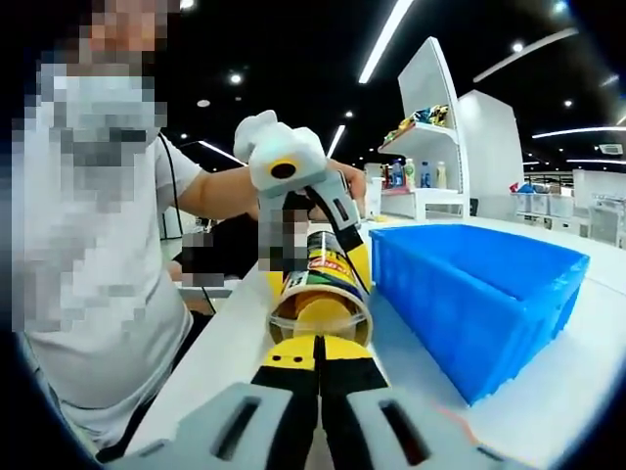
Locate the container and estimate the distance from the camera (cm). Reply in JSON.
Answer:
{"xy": [321, 284], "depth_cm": 12.3}

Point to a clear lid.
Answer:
(320, 315)

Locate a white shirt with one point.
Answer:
(93, 245)

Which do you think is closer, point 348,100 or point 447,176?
point 447,176

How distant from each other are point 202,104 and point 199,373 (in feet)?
13.585

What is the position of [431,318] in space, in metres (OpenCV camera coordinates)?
(0.078, 0.059, 0.126)

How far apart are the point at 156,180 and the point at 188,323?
0.277 m

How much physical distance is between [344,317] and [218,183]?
360 mm

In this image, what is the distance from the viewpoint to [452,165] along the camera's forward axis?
3.300 ft

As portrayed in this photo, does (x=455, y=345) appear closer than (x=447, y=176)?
Yes

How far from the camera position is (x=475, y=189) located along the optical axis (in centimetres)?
217.3

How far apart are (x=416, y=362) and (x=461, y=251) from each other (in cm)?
21.7

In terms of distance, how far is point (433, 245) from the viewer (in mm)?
266

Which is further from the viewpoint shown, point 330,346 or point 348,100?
point 348,100

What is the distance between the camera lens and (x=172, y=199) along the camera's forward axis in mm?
341

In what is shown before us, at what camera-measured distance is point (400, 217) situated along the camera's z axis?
3.561ft

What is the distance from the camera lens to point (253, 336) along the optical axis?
16.6 cm

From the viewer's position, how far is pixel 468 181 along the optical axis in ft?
3.131

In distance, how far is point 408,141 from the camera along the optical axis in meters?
1.152

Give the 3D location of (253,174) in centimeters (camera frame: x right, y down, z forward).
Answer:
(-6.7, -5.9, 18.3)
